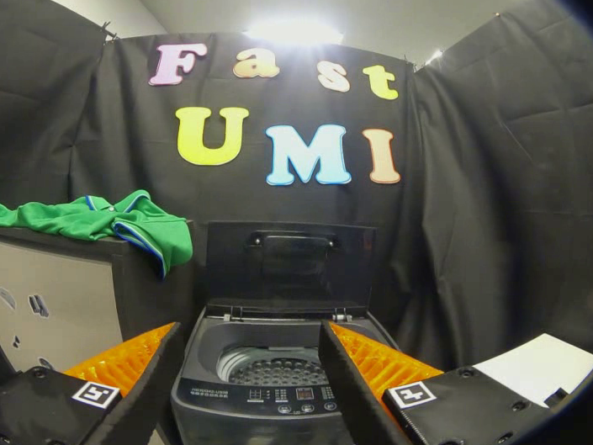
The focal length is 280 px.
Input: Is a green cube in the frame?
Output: no
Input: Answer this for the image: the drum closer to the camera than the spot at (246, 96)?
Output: yes
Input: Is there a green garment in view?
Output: yes
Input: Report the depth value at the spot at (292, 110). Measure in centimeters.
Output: 114.5
